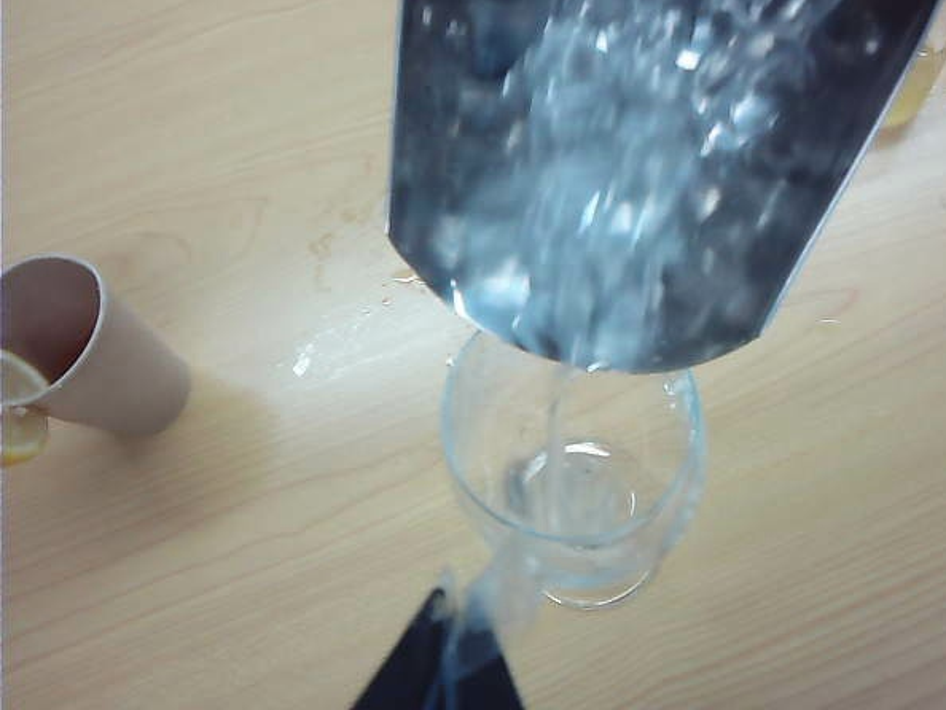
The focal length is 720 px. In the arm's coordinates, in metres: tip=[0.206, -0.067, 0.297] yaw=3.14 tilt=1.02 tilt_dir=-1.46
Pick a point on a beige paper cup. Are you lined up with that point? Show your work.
Beige paper cup: at (118, 382)
Going straight down, the gripper lands at: (600, 698)
Gap right in the picture ~ -0.223 m
Gap up in the picture ~ 0.131 m
Picture right, in the arm's axes = (cos(yaw), sin(yaw)) = (cos(3.14), sin(3.14)) = (-1.000, 0.002)
Picture up, in the arm's axes = (-sin(yaw), cos(yaw)) = (-0.002, -1.000)
Move = gap right * picture right + gap up * picture up = -0.223 * (-1.000, 0.002) + 0.131 * (-0.002, -1.000) = (0.223, -0.131) m
Goal = tip + move = (0.206, -0.067) + (0.223, -0.131) = (0.429, -0.198) m
Distance to move = sqrt(0.223**2 + (-0.131)**2) = 0.259 m
Lined up (within 0.02 m)? 0.259 >= 0.02, so no
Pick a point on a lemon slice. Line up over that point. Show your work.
Lemon slice: at (26, 427)
Going straight down, the gripper lands at: (600, 698)
Gap right in the picture ~ -0.242 m
Gap up in the picture ~ 0.100 m
Picture right, in the arm's axes = (cos(yaw), sin(yaw)) = (cos(3.14), sin(3.14)) = (-1.000, 0.002)
Picture up, in the arm's axes = (-sin(yaw), cos(yaw)) = (-0.002, -1.000)
Move = gap right * picture right + gap up * picture up = -0.242 * (-1.000, 0.002) + 0.100 * (-0.002, -1.000) = (0.242, -0.100) m
Goal = tip + move = (0.206, -0.067) + (0.242, -0.100) = (0.448, -0.167) m
Distance to move = sqrt(0.242**2 + (-0.100)**2) = 0.262 m
Lined up before the move (within 0.02 m)? 0.262 >= 0.02, so no
